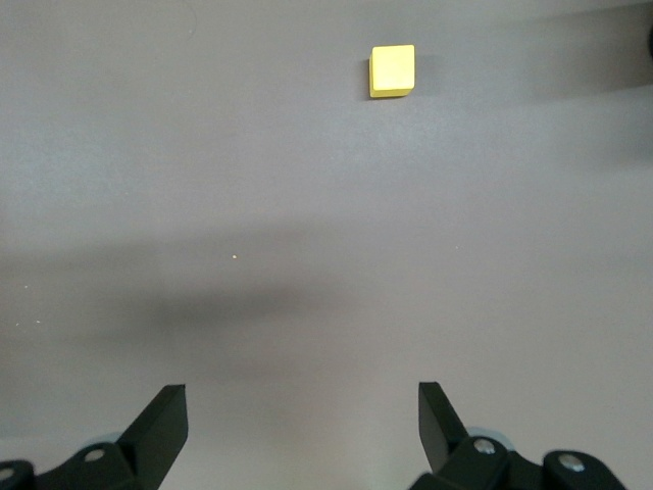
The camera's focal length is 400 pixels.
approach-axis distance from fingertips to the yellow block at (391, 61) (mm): 331
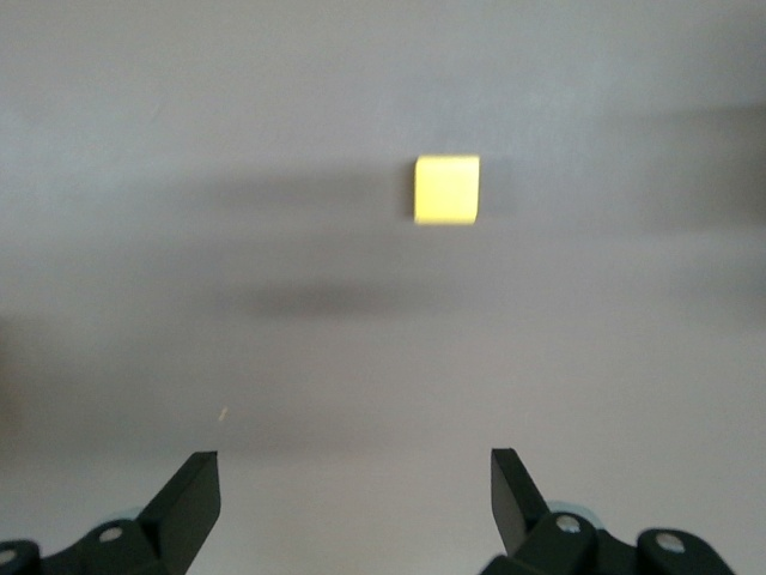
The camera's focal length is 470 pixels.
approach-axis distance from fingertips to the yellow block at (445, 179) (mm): 218
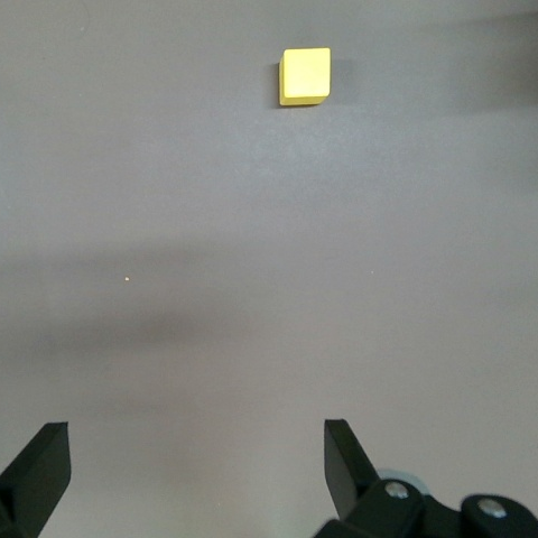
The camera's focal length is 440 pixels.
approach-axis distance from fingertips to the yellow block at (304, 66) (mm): 329
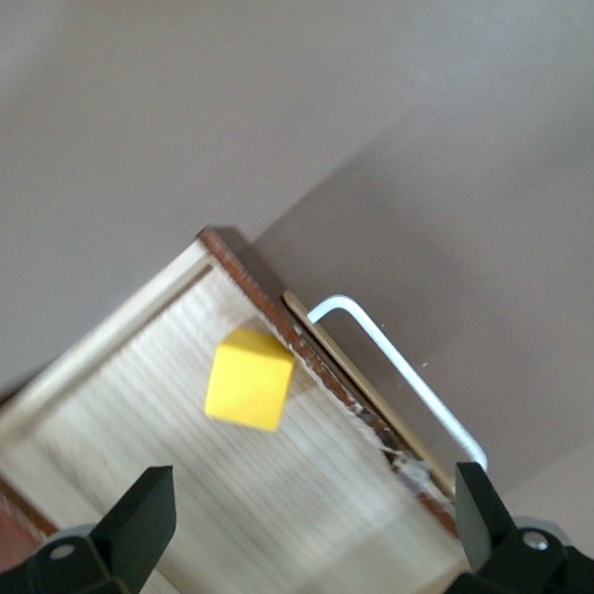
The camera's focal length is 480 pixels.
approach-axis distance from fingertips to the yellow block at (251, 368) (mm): 135
